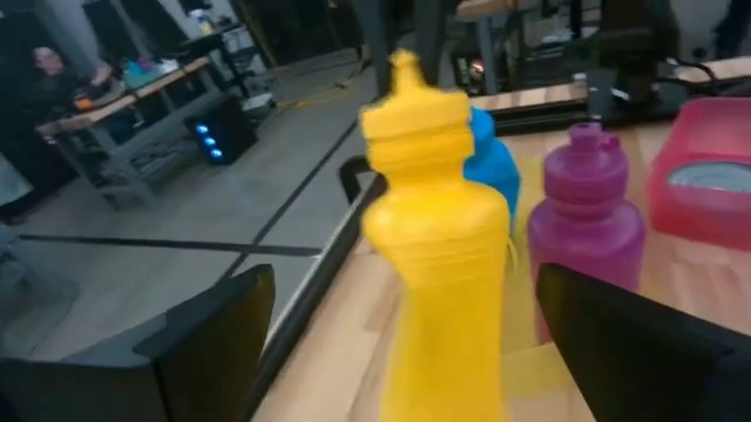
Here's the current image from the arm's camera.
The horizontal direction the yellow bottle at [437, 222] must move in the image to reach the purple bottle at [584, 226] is right.
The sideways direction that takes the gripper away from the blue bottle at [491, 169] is left.
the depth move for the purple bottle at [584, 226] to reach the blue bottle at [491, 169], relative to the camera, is farther
